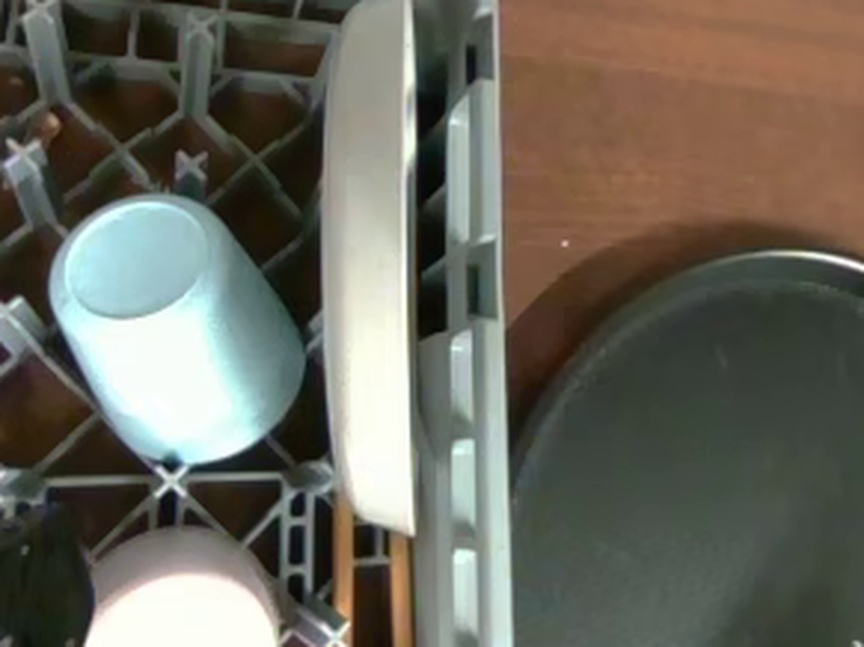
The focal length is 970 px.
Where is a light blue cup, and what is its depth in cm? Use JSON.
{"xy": [170, 316], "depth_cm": 29.9}
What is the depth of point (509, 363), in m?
0.460
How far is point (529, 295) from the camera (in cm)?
47.4
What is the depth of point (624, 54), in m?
0.540
